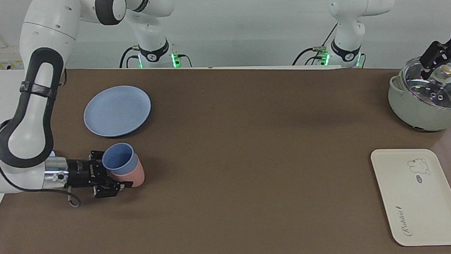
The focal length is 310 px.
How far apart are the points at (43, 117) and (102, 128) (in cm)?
40.5
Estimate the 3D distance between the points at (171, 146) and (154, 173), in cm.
10.6
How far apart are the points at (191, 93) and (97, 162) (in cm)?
44.0
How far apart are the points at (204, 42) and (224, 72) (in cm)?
75.2
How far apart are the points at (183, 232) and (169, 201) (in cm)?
10.5
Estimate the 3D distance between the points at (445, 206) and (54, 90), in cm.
108.3
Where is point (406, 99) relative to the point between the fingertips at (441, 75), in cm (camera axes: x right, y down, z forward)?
5.8, 3.2, 28.1
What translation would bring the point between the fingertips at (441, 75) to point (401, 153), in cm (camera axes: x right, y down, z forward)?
3.9, 20.9, 27.7
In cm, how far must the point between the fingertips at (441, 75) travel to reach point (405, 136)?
36.7
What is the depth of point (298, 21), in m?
1.804
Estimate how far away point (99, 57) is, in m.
1.946
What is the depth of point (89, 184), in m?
0.815
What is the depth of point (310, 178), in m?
0.970
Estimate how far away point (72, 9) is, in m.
0.734
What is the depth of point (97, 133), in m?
1.043
